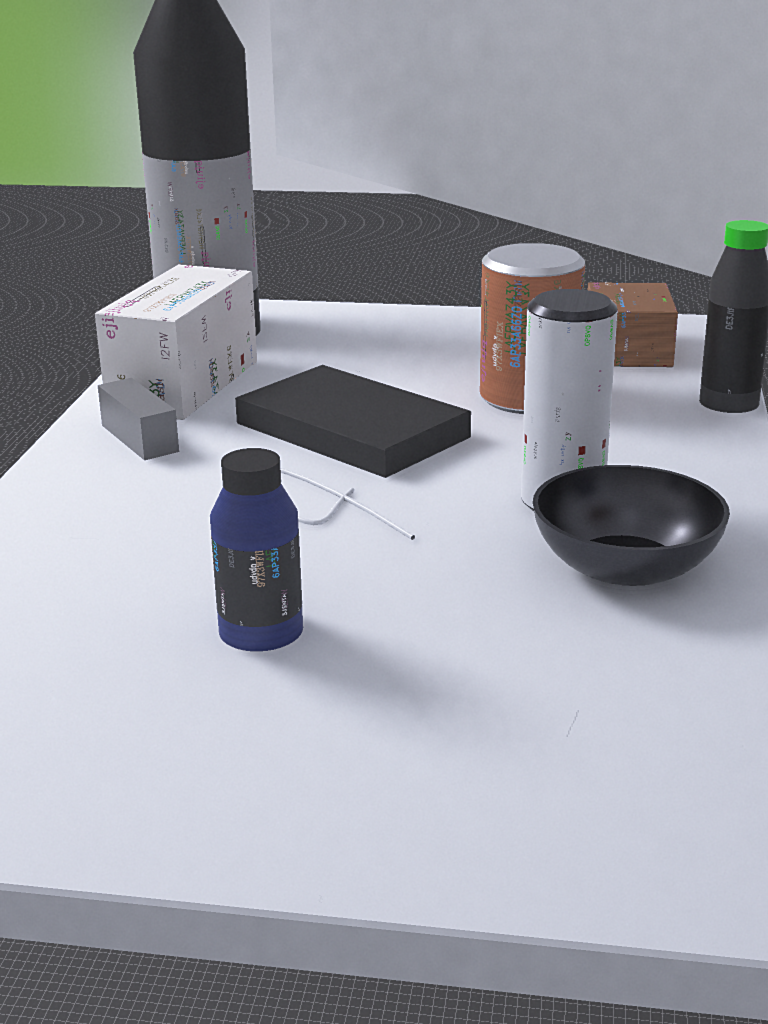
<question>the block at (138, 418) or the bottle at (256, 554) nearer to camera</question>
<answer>The bottle.</answer>
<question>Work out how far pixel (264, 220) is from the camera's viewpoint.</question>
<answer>5066 mm.</answer>
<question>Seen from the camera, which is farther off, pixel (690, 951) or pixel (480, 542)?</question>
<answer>Pixel (480, 542).</answer>
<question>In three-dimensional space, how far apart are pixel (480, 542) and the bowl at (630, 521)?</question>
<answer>91 mm.</answer>
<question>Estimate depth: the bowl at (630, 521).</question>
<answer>824 mm.</answer>
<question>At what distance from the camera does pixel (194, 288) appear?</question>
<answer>1039 mm.</answer>
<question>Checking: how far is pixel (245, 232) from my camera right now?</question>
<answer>1125 mm.</answer>
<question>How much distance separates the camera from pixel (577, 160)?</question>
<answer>4666 mm.</answer>
